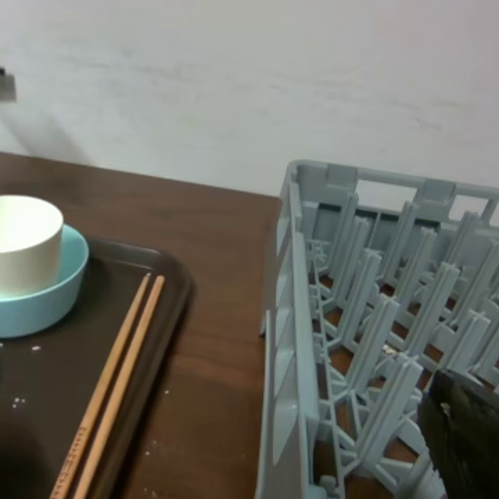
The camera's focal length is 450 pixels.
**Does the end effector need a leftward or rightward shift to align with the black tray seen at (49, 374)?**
left

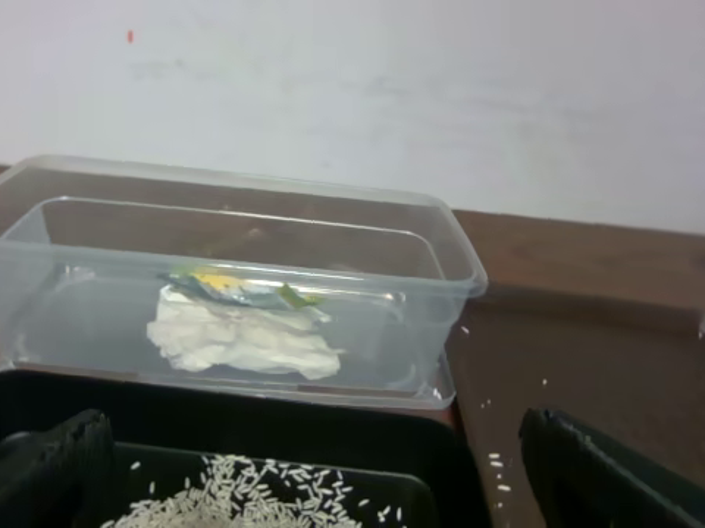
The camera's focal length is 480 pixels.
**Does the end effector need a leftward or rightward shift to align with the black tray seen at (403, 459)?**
right

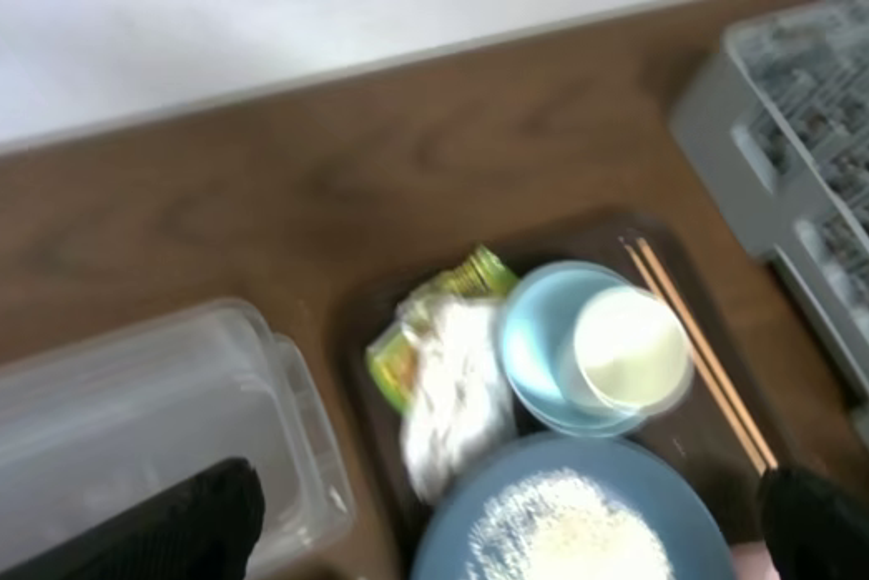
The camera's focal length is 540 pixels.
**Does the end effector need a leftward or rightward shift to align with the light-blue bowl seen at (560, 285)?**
right

